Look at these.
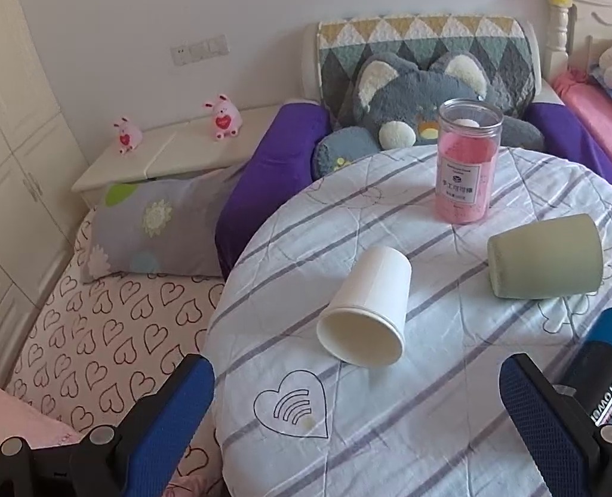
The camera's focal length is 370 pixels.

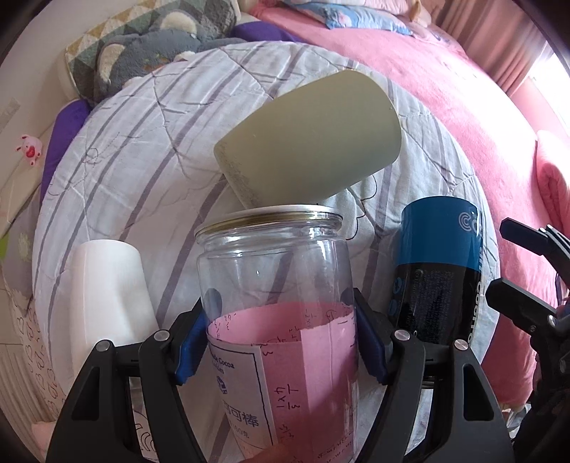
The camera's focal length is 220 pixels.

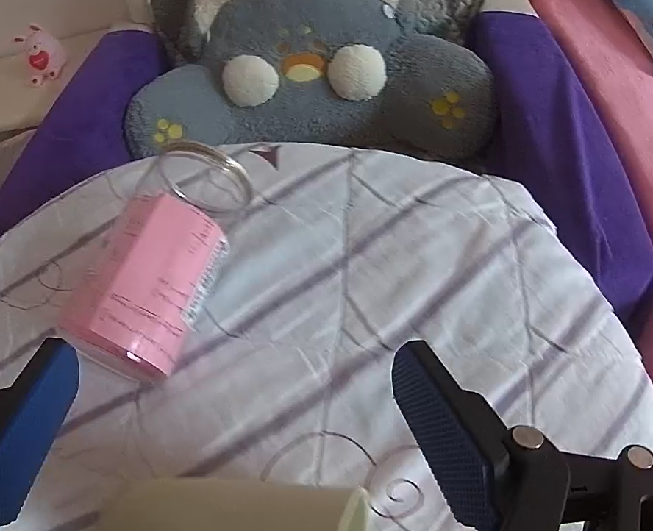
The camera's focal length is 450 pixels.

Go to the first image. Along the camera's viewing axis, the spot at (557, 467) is 0.061 meters out.
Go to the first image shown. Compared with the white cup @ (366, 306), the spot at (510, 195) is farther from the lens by 0.148 meters.
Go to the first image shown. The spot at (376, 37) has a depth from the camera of 0.977 meters.
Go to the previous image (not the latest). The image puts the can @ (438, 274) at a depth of 0.094 meters.
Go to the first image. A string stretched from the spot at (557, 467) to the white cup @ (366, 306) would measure 0.208 meters.
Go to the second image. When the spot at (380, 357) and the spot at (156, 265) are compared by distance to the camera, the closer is the spot at (380, 357).
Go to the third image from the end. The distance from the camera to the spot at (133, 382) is 0.857 meters.
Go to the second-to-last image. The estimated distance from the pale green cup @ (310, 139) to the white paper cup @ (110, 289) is 0.133 meters.
